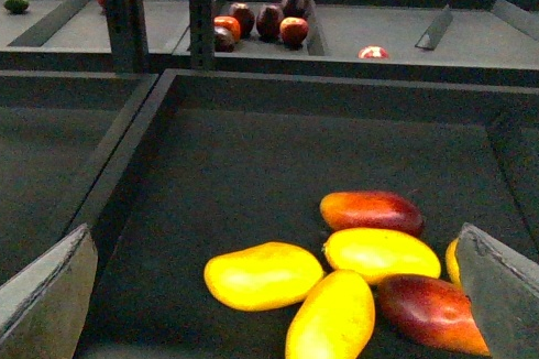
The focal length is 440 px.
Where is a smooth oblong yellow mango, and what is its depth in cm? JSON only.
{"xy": [267, 275], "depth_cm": 45.1}
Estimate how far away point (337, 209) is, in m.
0.545
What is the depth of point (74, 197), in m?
0.550
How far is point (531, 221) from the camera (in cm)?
57.5
